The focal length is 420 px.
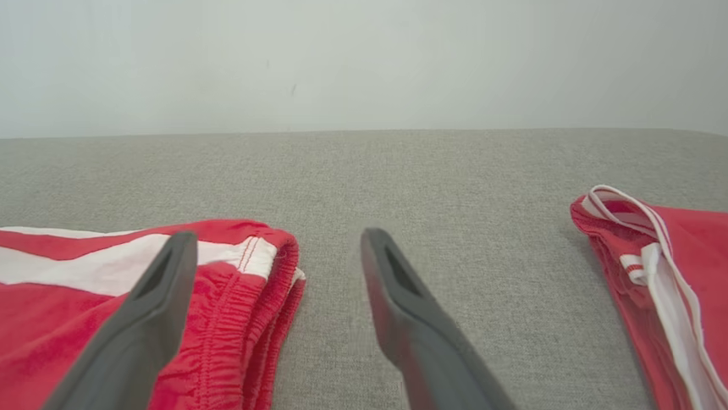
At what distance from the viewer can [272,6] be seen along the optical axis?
1.664 ft

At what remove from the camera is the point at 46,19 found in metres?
0.50

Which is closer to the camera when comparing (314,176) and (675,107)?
(314,176)

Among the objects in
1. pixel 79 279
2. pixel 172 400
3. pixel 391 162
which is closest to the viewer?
pixel 172 400

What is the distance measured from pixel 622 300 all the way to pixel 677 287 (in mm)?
29

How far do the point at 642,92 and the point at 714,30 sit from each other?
0.09m

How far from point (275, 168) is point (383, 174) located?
0.09 meters

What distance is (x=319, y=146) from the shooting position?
405 mm

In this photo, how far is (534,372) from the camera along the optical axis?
203mm

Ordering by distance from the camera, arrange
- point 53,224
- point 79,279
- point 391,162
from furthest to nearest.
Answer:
1. point 391,162
2. point 53,224
3. point 79,279

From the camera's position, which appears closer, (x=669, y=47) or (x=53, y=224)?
(x=53, y=224)

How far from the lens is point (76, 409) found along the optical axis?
5.3cm

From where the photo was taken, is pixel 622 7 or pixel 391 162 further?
pixel 622 7

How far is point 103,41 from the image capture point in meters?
0.52

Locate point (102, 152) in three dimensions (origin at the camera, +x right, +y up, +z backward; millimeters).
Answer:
(-271, 57, -396)

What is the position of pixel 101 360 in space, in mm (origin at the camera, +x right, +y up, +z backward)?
(-44, -26, -62)

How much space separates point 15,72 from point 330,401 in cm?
67.1

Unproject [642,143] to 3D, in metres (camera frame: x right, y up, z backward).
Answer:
(0.249, 0.054, -0.417)

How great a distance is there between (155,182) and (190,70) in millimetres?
270

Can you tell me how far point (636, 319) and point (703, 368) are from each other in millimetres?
44

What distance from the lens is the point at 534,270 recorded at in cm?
25.6

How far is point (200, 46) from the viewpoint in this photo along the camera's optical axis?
1.735ft

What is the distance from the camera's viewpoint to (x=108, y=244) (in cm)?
21.5
